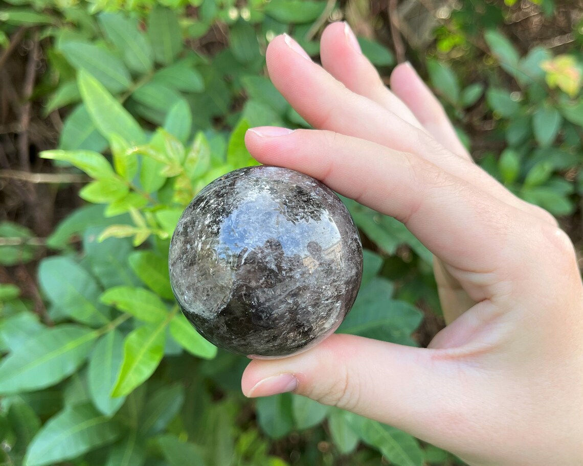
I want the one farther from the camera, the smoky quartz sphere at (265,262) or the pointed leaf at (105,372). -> the pointed leaf
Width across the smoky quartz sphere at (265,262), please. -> 2.1 inches
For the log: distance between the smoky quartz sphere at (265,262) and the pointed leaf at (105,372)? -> 3.4 inches
